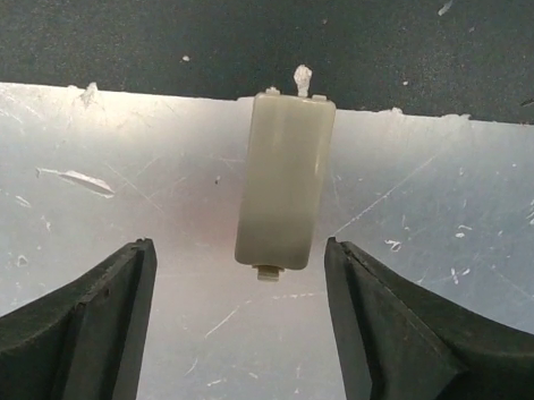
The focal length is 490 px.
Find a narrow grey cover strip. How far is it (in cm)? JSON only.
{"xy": [282, 179], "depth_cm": 14.7}
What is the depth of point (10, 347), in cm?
7.2
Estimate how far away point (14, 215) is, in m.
0.166
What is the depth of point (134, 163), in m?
0.155
